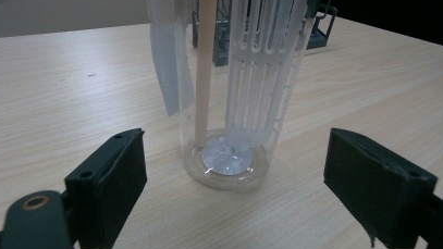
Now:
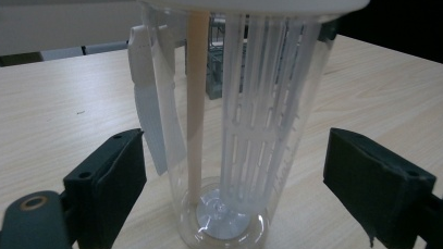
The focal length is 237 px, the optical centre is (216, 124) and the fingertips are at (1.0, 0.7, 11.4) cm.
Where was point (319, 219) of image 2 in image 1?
[315, 163]
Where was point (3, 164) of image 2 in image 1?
[22, 113]
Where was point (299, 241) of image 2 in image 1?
[297, 179]
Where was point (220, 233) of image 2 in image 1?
[224, 170]
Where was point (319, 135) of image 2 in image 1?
[318, 100]
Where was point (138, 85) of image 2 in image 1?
[155, 23]
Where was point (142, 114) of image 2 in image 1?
[156, 53]
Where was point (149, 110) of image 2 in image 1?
[163, 49]
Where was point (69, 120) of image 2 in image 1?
[81, 80]
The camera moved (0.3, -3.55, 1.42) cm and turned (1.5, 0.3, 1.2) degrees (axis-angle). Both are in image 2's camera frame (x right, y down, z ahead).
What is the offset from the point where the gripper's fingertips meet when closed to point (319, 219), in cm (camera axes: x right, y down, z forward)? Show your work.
In image 1: (315, 163)
Lens distortion: small
Corrected for the turn = (315, 163) rotated by (-1.5, -0.3, -1.2) degrees = (315, 167)
Disparity in y = 167 − 219 = -52 px
Pixels from centre = 167 − 124 = 43 px
Depth = (focal length × move down − pixels from centre × move ahead) / disparity = (237 × (-3.55) − 43 × 1.42) / (-52) = (-841.35 − 61.06) / (-52) = -902.41 / (-52) = 17.4 cm
Right of the camera = (x − centre x) × depth / focal length = (319 − 216) × 17.4 / 237 = 7.6 cm
Down from the camera = (y − centre y) × depth / focal length = (219 − 124) × 17.4 / 237 = 7.0 cm
Offset = (right, down, depth) − fingertips = (7.6, 7.0, 17.4) − (1.0, 0.7, 11.4) = (6.6, 6.3, 6.0) cm
If I closed now, would that point be between the fingertips? no
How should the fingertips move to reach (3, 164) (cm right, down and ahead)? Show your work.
In image 1: (22, 113)
Lens distortion: small
Corrected for the turn = (22, 113) rotated by (-1.5, -0.3, -1.2) degrees = (20, 123)
Disparity in y = 123 − 164 = -41 px
Pixels from centre = 123 − 124 = -1 px
Depth = (focal length × move down − pixels from centre × move ahead) / disparity = (237 × (-3.55) − (-1) × 1.42) / (-41) = (-841.35 − (-1.42)) / (-41) = -839.93 / (-41) = 20.5 cm
Right of the camera ≈ -18.6 cm
Down from the camera ≈ 3.5 cm
Offset = (right, down, depth) − fingertips = (-18.6, 3.5, 20.5) − (1.0, 0.7, 11.4) = (-19.6, 2.8, 9.1) cm
If I closed now, would that point be between the fingertips? no
